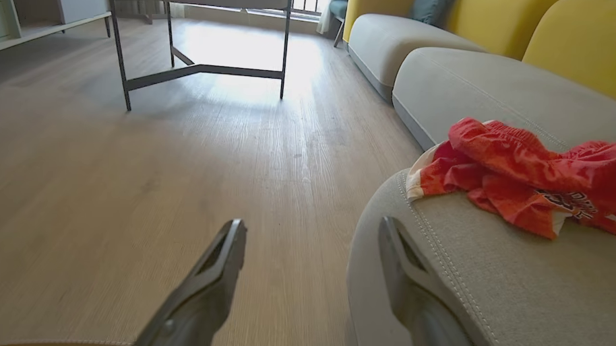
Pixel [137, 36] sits 2.437 metres from the camera.
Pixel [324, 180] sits 1.071 metres from the camera.
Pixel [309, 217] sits 0.903 metres from the camera.
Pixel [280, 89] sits 1.696 metres from the camera.
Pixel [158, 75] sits 1.415 metres from the camera.
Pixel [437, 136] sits 1.115 metres from the camera.
